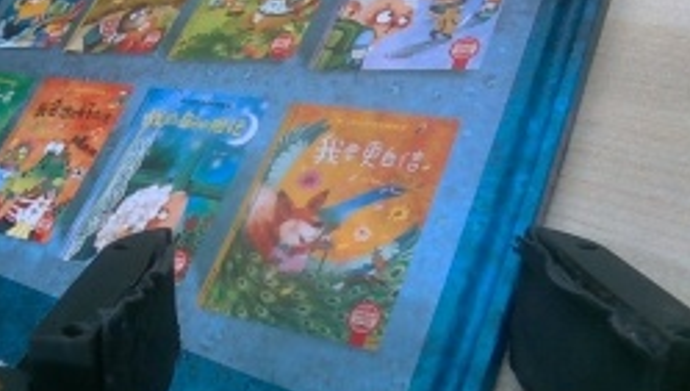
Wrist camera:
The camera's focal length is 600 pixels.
Work out how far the point at (547,345) is from the camera's viewpoint. I need it in millimeters.
about 85 mm
Quick one: the point at (192,109) or the point at (297,181), which is farther out from the camera?
the point at (192,109)
I need the actual distance from the point at (70,6) to the point at (26,320), not the on-screen one. I need it in millimeters.
about 119 mm
Range to the point at (31,142)? I need it in millimeters.
about 173 mm
How far from the camera would you say the point at (26,320) is? I need it in millimeters.
about 134 mm
What distance is the point at (306,201) from the camera at? I need it in millimeters.
about 121 mm
Estimate the camera's range to the point at (70,6). I need it in millimeters.
about 203 mm
